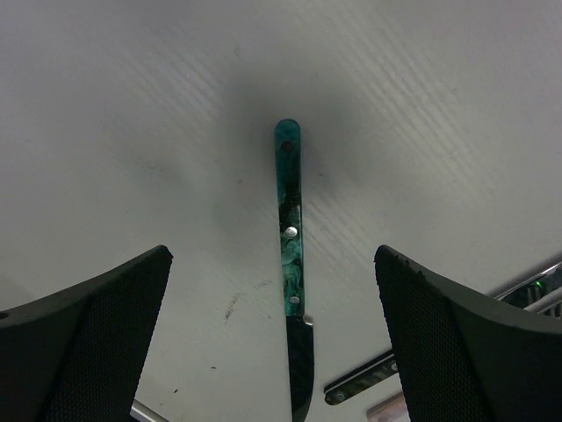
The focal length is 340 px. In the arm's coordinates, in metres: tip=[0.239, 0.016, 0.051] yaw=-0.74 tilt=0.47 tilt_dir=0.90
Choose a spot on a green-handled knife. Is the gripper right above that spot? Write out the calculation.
Green-handled knife: at (290, 221)
Spot straight below the gripper: (273, 228)
Error right in the picture ≈ 0.010 m
Error up in the picture ≈ 0.007 m
Picture right, in the arm's axes = (cos(yaw), sin(yaw)) = (cos(-0.74), sin(-0.74)) = (0.738, -0.674)
Picture up, in the arm's axes = (-sin(yaw), cos(yaw)) = (0.674, 0.738)
Move = error right × picture right + error up × picture up = 0.010 × (0.738, -0.674) + 0.007 × (0.674, 0.738) = (0.012, -0.002) m
Target = tip + move = (0.239, 0.016) + (0.012, -0.002) = (0.251, 0.014) m
Length of the move = √(0.012² + (-0.002)²) = 0.012 m
Lined up (within 0.02 m)? 0.012 < 0.02, so yes
